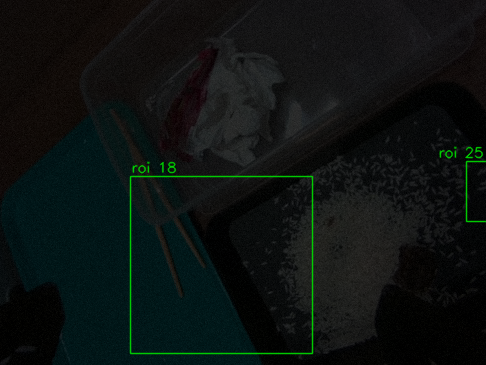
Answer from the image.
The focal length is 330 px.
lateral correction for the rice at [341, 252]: right
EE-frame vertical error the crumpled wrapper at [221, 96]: 0.9 centimeters up
